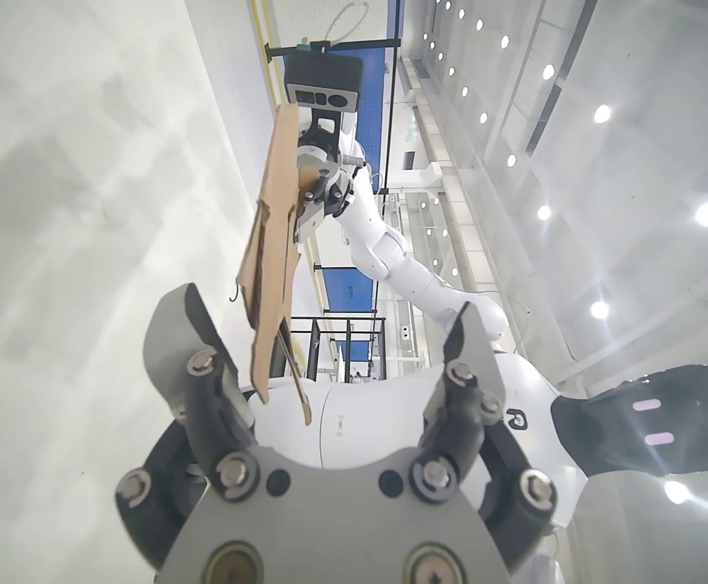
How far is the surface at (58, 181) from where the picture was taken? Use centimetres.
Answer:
21.4
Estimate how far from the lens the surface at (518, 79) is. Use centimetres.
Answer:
396.3
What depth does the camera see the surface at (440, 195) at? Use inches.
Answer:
236.9
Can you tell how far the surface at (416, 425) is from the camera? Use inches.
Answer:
18.2
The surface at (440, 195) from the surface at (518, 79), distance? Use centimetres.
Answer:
242.2
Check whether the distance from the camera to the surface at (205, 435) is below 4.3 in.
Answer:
yes
